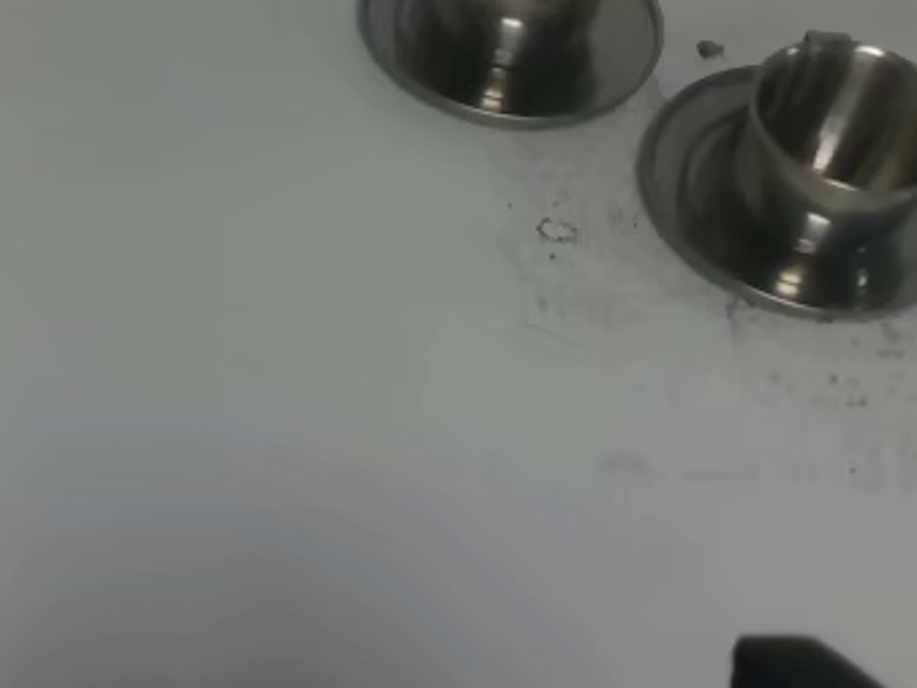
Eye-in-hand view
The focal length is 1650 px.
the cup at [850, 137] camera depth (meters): 0.469
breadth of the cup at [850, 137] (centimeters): 6.1
